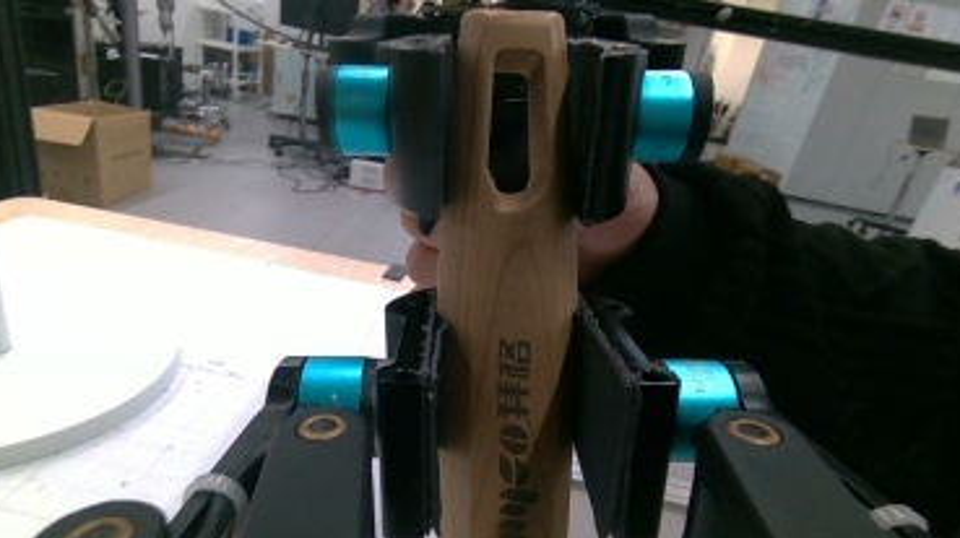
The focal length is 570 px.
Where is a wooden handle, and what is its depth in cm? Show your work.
Location: (506, 302)
Edges: (446, 317), (571, 317)
Size in pixels = 571 - 446 = 125 px
Actual size ≈ 1.9 cm
Distance from the camera = focal length · actual size / size in pixels = 570 · 1.9 / 125 = 8.7 cm
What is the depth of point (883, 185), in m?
3.640
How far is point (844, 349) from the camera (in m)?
0.243
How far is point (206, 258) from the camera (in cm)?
54.6
